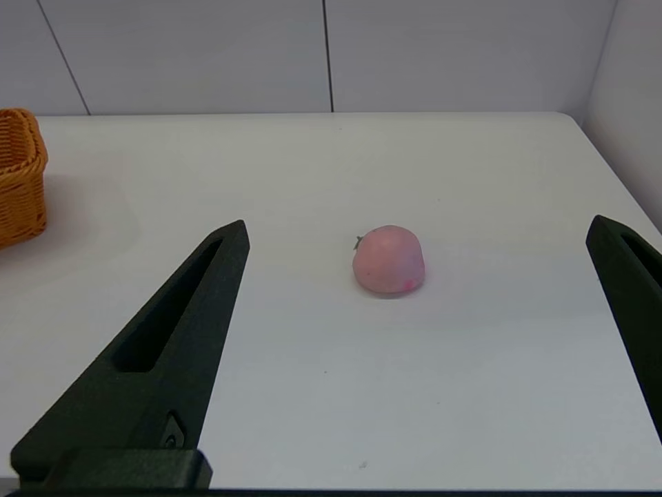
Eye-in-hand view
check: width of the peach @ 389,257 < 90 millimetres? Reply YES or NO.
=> YES
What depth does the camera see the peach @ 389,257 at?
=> Roughly 340 millimetres from the viewpoint.
